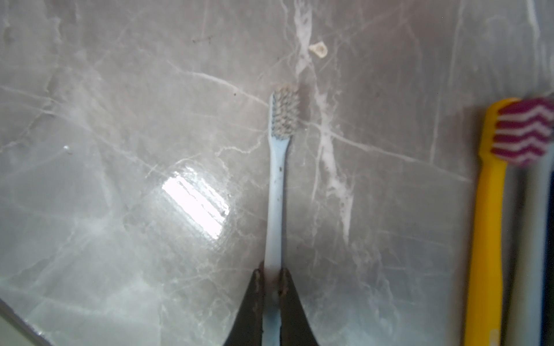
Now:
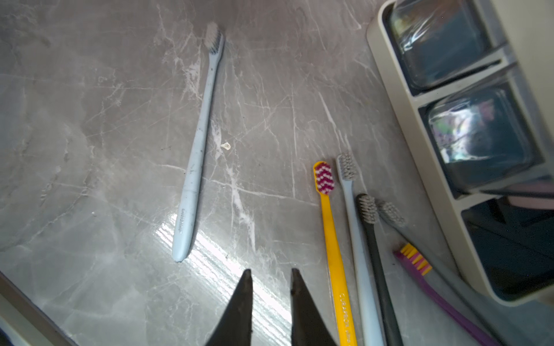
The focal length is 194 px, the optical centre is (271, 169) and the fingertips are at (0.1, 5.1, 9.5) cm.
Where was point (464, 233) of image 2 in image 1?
out of view
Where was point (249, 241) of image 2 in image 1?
[339, 228]
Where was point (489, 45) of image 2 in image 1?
out of view
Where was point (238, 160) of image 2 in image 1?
[339, 81]
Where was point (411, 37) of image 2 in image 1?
out of view
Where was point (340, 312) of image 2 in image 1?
out of view
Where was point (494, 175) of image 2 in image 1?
out of view
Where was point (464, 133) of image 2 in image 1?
out of view
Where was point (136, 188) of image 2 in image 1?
[144, 111]
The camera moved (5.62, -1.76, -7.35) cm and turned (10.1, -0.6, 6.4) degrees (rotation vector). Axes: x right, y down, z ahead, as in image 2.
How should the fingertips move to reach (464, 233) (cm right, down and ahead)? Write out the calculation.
In image 1: out of view, so can't triangulate
Depth ≈ 14.0 cm
Right of the camera ≈ 14.0 cm
Down from the camera ≈ 4.4 cm
From the fingertips = (right, down, depth) - fingertips = (14.0, 4.4, 14.0) - (0.1, 5.1, 9.5) = (13.9, -0.7, 4.5) cm
Is that point where the fingertips would close? no
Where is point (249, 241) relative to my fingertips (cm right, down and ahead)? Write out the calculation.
In image 1: (339, 228)
Lens distortion: small
Without the rotation = (339, 228) rotated by (-10.1, 0.6, -6.4) degrees = (355, 259)
Disparity in x = 355 - 249 = 106 px
Pixels from centre = 355 - 271 = 84 px
Depth = (focal length · move right - pixels from centre · move ahead) / disparity = (194 · 5.62 - 84 · (-7.35)) / 106 = (1090.28 - (-617.4)) / 106 = 1707.68 / 106 = 16.1 cm
Right of the camera ≈ -1.8 cm
Down from the camera ≈ 5.6 cm
From the fingertips = (right, down, depth) - fingertips = (-1.8, 5.6, 16.1) - (0.1, 5.1, 9.5) = (-1.9, 0.5, 6.6) cm
Is that point where the fingertips would close? no
